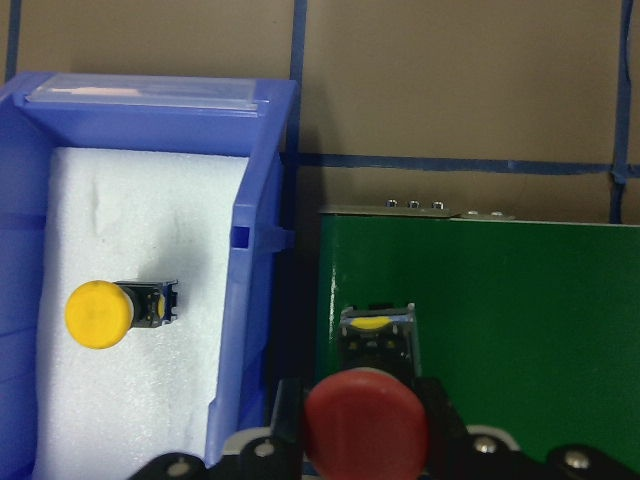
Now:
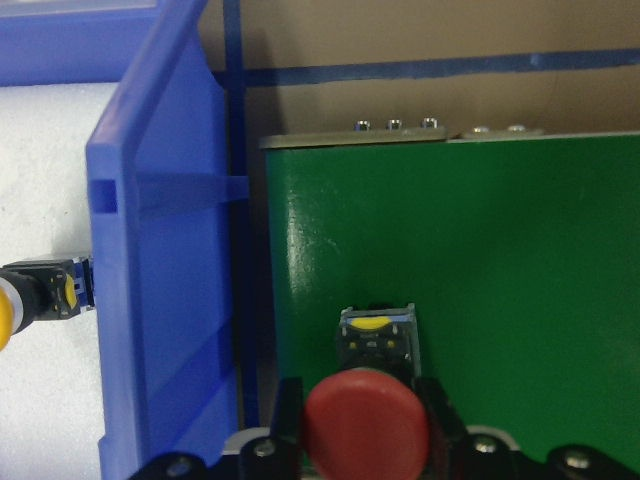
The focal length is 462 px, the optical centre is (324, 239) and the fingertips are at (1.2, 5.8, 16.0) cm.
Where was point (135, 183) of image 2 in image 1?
[257, 230]
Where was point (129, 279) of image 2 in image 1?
[246, 294]
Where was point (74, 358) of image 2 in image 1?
[141, 364]
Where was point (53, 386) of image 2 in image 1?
[119, 388]
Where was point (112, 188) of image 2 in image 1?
[246, 233]
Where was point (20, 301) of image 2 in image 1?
[132, 308]
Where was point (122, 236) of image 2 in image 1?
[248, 264]
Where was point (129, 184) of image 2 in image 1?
[256, 230]
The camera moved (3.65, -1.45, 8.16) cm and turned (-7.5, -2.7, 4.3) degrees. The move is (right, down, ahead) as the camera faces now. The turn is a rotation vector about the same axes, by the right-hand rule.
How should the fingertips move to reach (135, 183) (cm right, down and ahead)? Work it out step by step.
Same point in image 1: (257, 230)
Lens distortion: small
Corrected for the turn = (257, 230) rotated by (7.5, 2.7, -4.3) degrees = (276, 174)
Parallax in x = 276 − 135 = 141 px
Pixels from centre = 276 − 324 = -48 px
Depth = (focal length × move right − pixels from centre × move ahead) ÷ parallax = (462 × 3.65 − (-48) × 8.16) ÷ 141 = (1686.3 − (-391.68)) ÷ 141 = 2077.98 ÷ 141 = 14.7 cm
Right of the camera = (x − centre x) × depth ÷ focal length = (135 − 324) × 14.7 ÷ 462 = -6.0 cm
Down from the camera = (y − centre y) × depth ÷ focal length = (183 − 239) × 14.7 ÷ 462 = -1.8 cm
From the fingertips = (right, down, depth) − fingertips = (-6.0, -1.8, 14.7) − (1.2, 5.8, 16.0) = (-7.2, -7.6, -1.3) cm
Between the fingers? no
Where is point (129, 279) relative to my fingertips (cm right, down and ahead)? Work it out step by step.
Same point in image 1: (246, 294)
Lens distortion: small
Corrected for the turn = (246, 294) rotated by (7.5, 2.7, -4.3) degrees = (271, 238)
Parallax in x = 271 − 129 = 142 px
Pixels from centre = 271 − 324 = -53 px
Depth = (focal length × move right − pixels from centre × move ahead) ÷ parallax = (462 × 3.65 − (-53) × 8.16) ÷ 142 = (1686.3 − (-432.48)) ÷ 142 = 2118.78 ÷ 142 = 14.9 cm
Right of the camera = (x − centre x) × depth ÷ focal length = (129 − 324) × 14.9 ÷ 462 = -6.3 cm
Down from the camera = (y − centre y) × depth ÷ focal length = (279 − 239) × 14.9 ÷ 462 = 1.3 cm
From the fingertips = (right, down, depth) − fingertips = (-6.3, 1.3, 14.9) − (1.2, 5.8, 16.0) = (-7.5, -4.5, -1.1) cm
Between the fingers? no
